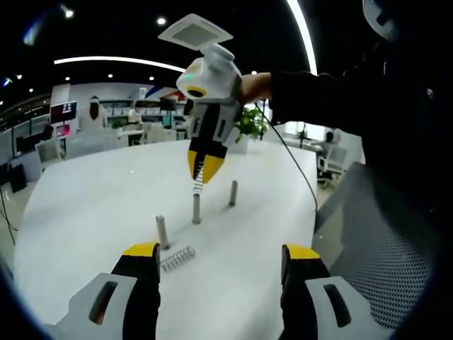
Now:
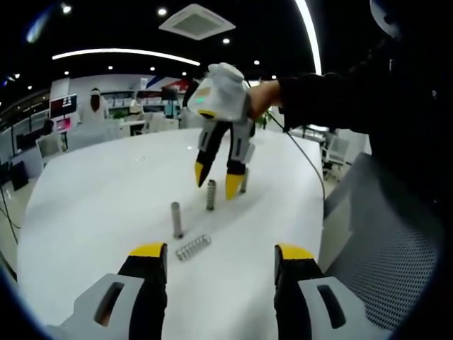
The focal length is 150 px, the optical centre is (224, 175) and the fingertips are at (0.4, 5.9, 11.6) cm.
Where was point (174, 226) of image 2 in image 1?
[160, 238]
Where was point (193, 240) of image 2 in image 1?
[178, 252]
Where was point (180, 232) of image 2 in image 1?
[166, 244]
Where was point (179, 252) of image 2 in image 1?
[164, 263]
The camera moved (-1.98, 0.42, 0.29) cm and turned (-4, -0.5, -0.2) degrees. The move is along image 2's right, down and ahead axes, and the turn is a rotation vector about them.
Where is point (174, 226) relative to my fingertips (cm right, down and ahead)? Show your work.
Same point in image 1: (160, 238)
Lens distortion: too large to triangulate
Depth ≈ 19.0 cm
Right of the camera ≈ -6.9 cm
Down from the camera ≈ 7.0 cm
From the fingertips = (right, down, depth) - fingertips = (-6.9, 7.0, 19.0) - (0.4, 5.9, 11.6) = (-7.3, 1.1, 7.4) cm
If I closed now, would that point be between the fingertips? no
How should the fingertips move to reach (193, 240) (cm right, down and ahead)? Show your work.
Same point in image 1: (178, 252)
Lens distortion: too large to triangulate
Depth ≈ 19.2 cm
Right of the camera ≈ -4.3 cm
Down from the camera ≈ 9.0 cm
From the fingertips = (right, down, depth) - fingertips = (-4.3, 9.0, 19.2) - (0.4, 5.9, 11.6) = (-4.7, 3.1, 7.6) cm
If I closed now, would that point be between the fingertips? no
